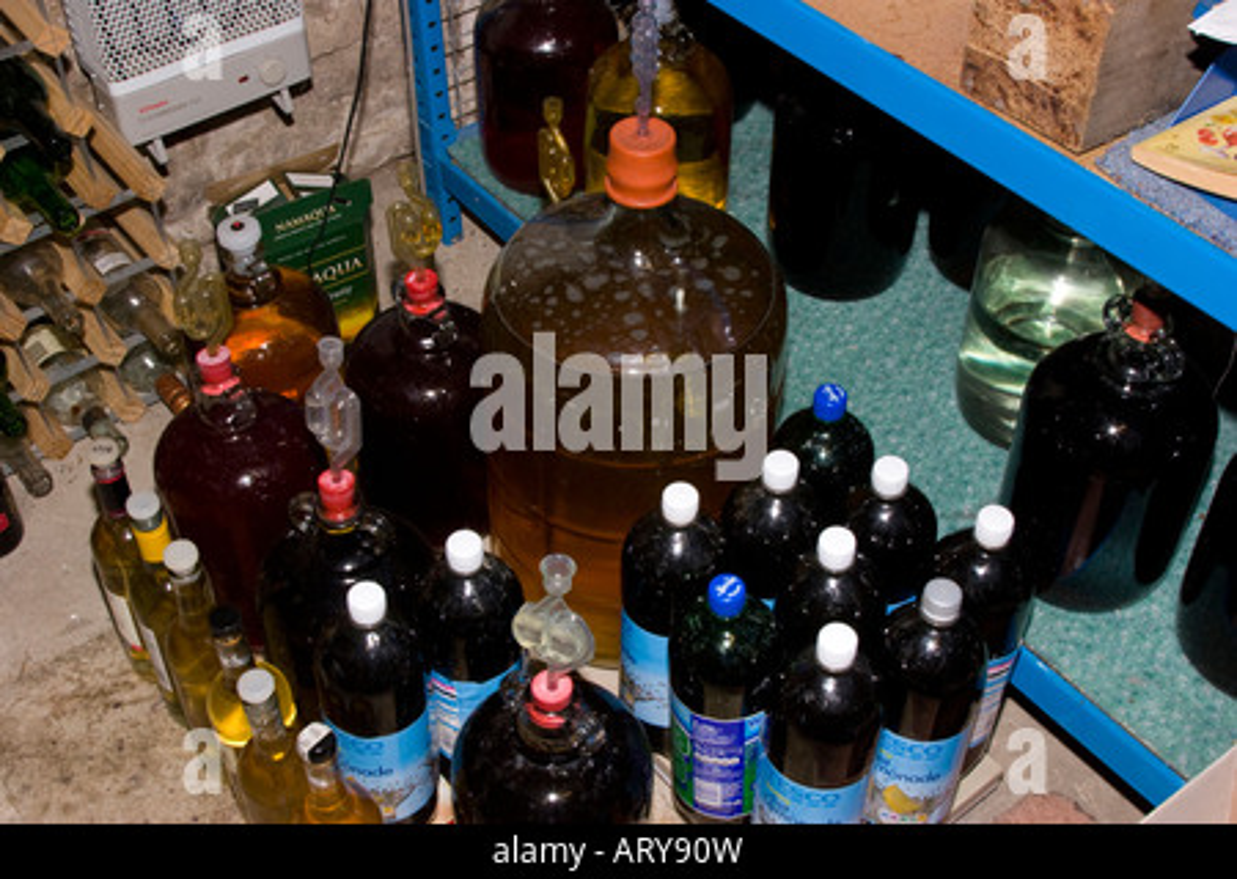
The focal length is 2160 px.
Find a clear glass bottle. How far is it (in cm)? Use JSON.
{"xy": [625, 339], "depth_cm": 192.8}
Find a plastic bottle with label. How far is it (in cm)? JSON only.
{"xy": [661, 597], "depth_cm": 186.1}
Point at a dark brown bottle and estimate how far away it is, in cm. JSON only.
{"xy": [1109, 460], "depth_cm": 188.3}
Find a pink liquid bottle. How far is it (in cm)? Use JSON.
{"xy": [235, 476], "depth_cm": 199.4}
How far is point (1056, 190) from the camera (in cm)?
175.1
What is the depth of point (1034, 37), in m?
1.738
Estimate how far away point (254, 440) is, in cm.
200.0
